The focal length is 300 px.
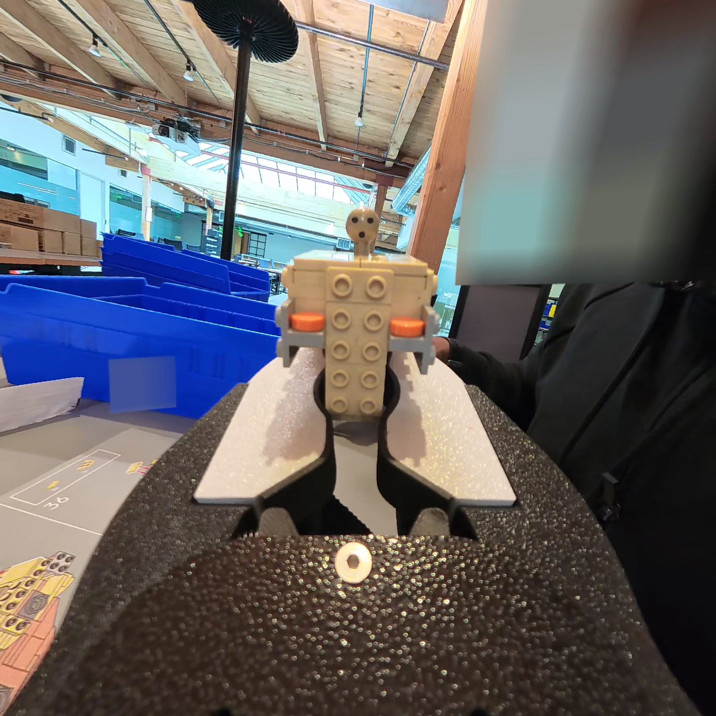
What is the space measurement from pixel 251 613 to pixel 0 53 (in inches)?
316.12

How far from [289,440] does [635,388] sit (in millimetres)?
288

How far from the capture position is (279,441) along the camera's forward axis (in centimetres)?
7.5

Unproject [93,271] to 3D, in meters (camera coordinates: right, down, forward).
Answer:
(-1.877, -0.615, 2.131)

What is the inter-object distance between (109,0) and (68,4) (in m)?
0.454

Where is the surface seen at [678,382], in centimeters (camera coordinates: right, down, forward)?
(23.1, 1.8, 21.6)

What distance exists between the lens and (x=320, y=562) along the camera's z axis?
0.161 ft

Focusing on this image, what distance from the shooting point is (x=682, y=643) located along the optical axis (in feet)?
0.553

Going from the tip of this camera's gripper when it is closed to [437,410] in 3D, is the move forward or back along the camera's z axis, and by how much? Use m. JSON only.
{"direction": "back", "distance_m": 0.058}

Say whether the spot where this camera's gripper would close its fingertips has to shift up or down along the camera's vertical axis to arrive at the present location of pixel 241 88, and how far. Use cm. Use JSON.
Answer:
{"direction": "up", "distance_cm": 112.5}

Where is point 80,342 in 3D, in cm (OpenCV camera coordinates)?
(-25.5, -1.5, 27.6)

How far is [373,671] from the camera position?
0.039 meters

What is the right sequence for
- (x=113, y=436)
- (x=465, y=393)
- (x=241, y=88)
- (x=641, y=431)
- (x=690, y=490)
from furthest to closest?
(x=241, y=88)
(x=113, y=436)
(x=641, y=431)
(x=690, y=490)
(x=465, y=393)

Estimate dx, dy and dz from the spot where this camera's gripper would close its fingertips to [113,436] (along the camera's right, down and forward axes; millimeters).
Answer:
(-204, 77, 108)

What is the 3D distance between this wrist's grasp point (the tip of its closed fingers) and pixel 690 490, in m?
0.221

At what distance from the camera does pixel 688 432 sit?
0.627 ft

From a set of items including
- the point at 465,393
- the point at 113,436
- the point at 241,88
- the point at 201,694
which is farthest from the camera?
the point at 241,88

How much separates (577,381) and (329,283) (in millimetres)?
328

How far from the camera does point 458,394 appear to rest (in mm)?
90

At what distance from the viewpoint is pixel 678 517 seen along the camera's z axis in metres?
0.181

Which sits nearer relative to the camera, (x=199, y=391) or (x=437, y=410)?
(x=437, y=410)

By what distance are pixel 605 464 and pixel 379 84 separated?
5.055 m

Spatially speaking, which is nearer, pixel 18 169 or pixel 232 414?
pixel 232 414

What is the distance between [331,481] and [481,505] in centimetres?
3.5

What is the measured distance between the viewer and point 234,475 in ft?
0.219

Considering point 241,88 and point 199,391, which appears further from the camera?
point 241,88

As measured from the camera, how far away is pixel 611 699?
3.7 cm
